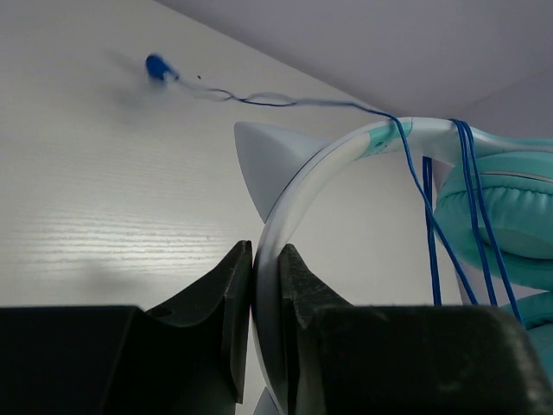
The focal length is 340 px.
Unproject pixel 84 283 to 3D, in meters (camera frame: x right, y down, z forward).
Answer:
(-0.153, 0.056, 0.263)

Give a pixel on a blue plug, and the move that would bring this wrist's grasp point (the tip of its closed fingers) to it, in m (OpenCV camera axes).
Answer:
(156, 66), offset (-0.123, -0.170, 0.204)

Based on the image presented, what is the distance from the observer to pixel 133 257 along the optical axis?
29.2cm

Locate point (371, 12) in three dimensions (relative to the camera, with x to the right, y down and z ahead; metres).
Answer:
(0.122, -0.264, 0.443)

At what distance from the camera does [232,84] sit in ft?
1.39

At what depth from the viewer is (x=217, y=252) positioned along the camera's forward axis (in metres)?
0.34

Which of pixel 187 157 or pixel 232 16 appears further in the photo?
pixel 232 16

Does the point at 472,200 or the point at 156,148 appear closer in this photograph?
the point at 472,200

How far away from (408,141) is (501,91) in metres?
0.65

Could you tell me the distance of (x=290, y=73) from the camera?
1.651ft

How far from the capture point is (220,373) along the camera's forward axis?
69 mm

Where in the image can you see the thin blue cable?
[429,225]

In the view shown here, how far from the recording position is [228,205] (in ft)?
1.21

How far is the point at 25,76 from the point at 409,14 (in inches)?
17.88

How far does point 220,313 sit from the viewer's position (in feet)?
0.24

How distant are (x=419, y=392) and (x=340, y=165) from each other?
126 mm

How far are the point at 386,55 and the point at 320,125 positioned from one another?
15.6 centimetres

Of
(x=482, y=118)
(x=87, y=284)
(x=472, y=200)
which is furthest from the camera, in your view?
(x=482, y=118)

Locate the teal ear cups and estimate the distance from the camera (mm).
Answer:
(501, 216), 152 mm

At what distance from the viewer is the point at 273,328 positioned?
0.12 metres
